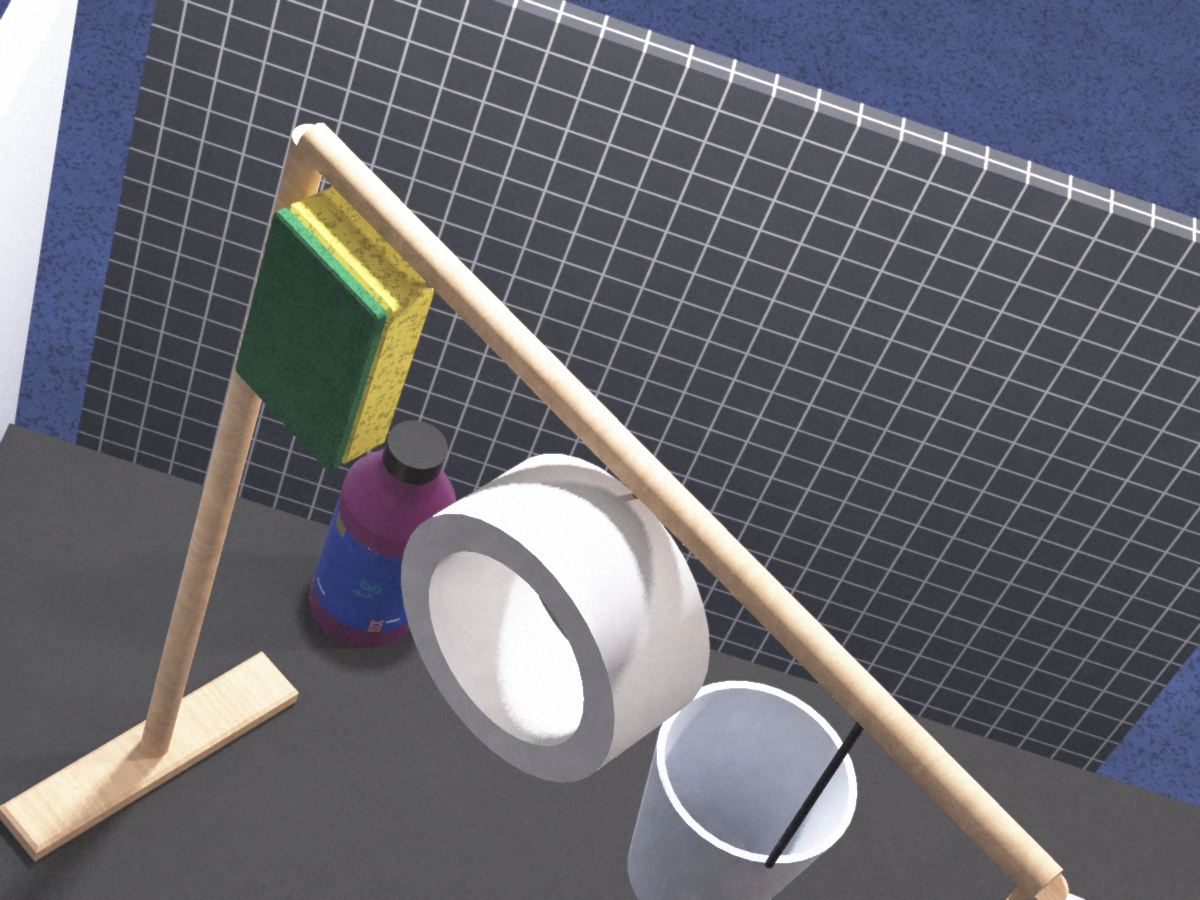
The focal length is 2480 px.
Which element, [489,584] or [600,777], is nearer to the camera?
[489,584]

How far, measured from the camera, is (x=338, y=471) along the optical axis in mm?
1737

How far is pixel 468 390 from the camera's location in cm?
165.1

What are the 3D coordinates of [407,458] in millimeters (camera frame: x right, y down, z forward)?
(-93, 4, 1206)

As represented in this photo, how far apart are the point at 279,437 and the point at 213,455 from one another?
0.689m

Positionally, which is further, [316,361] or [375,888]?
[375,888]

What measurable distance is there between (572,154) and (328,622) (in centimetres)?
35.0

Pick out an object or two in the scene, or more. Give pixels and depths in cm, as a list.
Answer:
- bottle (378, 535): 122.5 cm
- cup (737, 796): 96.9 cm

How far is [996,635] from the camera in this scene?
5.706 ft

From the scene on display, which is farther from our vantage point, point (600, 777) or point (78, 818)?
point (600, 777)

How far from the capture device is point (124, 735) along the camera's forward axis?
1.212 metres

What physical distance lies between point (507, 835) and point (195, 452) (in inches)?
23.09

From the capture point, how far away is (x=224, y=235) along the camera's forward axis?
158.5 cm

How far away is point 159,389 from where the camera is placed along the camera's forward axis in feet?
5.602

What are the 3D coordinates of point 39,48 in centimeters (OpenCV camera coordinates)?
(-23.9, -17.1, 106.0)

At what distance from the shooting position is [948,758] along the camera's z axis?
79.4 centimetres

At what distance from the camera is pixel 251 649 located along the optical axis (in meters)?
1.277

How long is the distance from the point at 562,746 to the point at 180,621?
1.038 feet
